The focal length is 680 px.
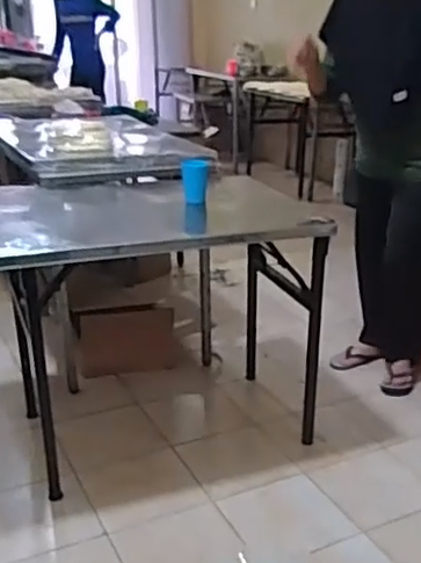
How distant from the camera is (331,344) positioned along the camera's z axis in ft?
8.52

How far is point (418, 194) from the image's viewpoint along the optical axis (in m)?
2.21

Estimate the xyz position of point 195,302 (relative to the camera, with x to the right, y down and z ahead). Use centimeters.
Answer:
(-5.5, 9.1, 267.7)

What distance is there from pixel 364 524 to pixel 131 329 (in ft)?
3.56

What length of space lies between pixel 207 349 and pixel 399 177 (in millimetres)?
892

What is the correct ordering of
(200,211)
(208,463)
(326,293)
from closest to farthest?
1. (200,211)
2. (208,463)
3. (326,293)

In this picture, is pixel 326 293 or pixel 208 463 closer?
pixel 208 463

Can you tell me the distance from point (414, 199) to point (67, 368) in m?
1.27

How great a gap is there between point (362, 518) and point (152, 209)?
1.18 m

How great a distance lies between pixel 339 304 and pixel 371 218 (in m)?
0.46

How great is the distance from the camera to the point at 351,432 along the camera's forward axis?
2066mm

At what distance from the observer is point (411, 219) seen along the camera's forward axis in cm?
224.8

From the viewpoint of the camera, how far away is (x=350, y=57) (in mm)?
2220

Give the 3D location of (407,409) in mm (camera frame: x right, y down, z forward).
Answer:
(651, 421, 2166)

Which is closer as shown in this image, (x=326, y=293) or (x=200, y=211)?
(x=200, y=211)

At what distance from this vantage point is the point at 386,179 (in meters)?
2.23

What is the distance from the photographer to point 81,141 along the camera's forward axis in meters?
2.32

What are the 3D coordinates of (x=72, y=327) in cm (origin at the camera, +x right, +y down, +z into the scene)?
(-46.5, 16.8, 236.1)

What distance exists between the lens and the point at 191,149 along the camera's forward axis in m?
2.57

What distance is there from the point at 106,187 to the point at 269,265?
54.9cm

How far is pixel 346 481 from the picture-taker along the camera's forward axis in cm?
184.0

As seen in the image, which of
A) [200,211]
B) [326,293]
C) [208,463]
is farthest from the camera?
[326,293]
